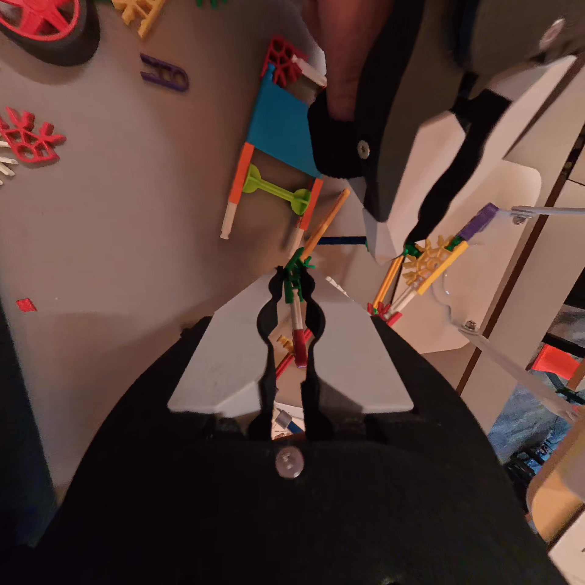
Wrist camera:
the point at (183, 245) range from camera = 177 mm
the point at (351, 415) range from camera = 65 mm
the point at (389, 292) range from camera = 264 mm
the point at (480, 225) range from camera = 135 mm
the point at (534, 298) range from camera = 370 mm
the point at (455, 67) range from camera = 63 mm
